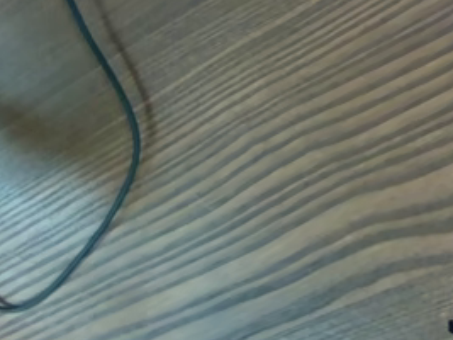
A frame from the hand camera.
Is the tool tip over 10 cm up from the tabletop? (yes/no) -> Yes.
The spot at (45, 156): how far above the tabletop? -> Roughly 0.0 cm.
